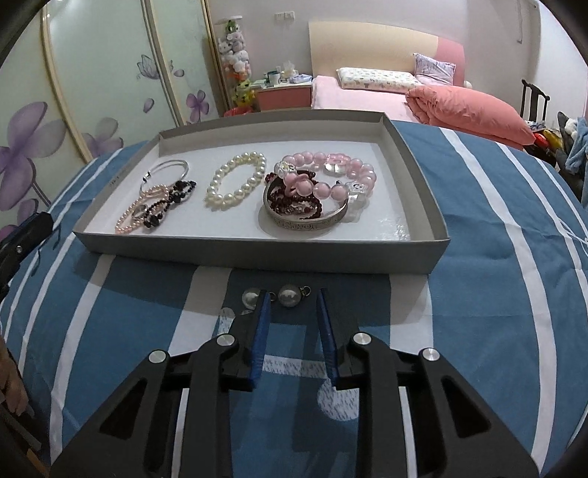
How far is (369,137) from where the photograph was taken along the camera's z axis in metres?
0.249

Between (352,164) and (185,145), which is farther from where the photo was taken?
(185,145)

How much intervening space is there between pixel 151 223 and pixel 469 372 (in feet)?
0.890

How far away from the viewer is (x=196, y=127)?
276 mm

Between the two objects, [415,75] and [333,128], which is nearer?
[333,128]

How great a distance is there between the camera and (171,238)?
0.129 metres

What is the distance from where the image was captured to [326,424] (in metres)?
0.086

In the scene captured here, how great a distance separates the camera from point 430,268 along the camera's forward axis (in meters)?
0.127

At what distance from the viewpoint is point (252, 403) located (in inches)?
3.80

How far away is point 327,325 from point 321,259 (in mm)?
47

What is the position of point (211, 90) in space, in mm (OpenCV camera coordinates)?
(-739, -1334, 1647)

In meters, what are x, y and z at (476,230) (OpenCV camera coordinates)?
(0.156, -0.007, 0.150)

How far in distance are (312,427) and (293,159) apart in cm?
19.8

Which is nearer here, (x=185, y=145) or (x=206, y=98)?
(x=185, y=145)

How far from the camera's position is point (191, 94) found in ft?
4.489

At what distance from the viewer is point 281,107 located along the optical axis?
1695 millimetres

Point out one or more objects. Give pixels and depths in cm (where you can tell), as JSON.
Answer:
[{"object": "pink bead bracelet", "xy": [332, 176]}, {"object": "white pearl bracelet", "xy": [235, 181]}, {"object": "grey tray", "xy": [257, 254], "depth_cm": 13.1}]

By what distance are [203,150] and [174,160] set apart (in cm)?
4.2
